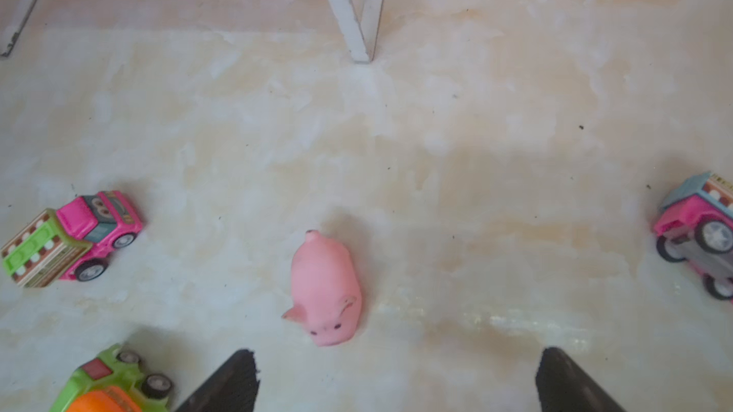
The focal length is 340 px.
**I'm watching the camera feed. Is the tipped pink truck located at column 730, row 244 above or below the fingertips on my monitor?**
above

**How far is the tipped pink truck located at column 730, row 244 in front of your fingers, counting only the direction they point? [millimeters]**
about 46 millimeters

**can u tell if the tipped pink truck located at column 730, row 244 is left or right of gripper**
right

